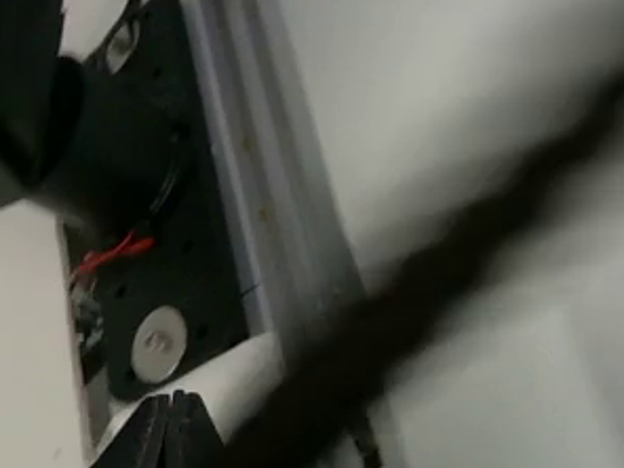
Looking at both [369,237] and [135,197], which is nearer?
[369,237]

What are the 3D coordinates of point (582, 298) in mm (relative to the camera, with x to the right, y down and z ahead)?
(73, 18, 238)

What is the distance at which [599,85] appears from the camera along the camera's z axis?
0.850 ft

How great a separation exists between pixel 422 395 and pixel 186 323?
10.8cm

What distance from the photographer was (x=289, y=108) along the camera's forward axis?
340 mm

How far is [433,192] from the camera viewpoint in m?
0.282

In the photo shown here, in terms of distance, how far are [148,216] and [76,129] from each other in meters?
0.057

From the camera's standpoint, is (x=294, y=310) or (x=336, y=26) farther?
(x=336, y=26)

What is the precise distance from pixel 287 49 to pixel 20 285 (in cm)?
18.8

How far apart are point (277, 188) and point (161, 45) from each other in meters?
0.115

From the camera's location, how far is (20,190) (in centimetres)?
30.4

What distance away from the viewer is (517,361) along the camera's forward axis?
242 mm

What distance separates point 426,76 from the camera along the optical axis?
301 mm

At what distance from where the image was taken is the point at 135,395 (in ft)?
1.080

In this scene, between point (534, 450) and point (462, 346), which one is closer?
point (534, 450)

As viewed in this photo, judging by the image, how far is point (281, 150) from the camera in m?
0.334

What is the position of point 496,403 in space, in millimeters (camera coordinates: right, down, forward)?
(52, 48, 241)
